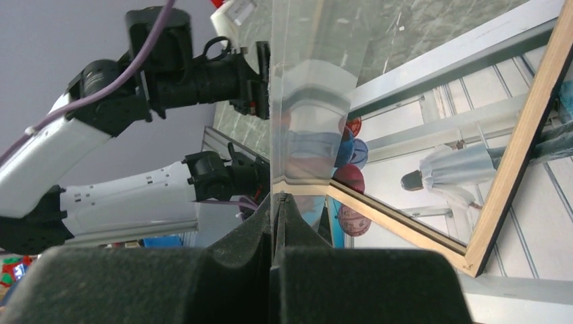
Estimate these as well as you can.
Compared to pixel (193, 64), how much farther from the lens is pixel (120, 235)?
382 mm.

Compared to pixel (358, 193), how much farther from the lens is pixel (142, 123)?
325 mm.

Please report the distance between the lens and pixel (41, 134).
346 mm.

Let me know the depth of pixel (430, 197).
339 mm.

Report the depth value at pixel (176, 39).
333 mm.

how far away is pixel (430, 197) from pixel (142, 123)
683 mm.

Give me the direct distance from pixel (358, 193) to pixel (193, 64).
280 mm.

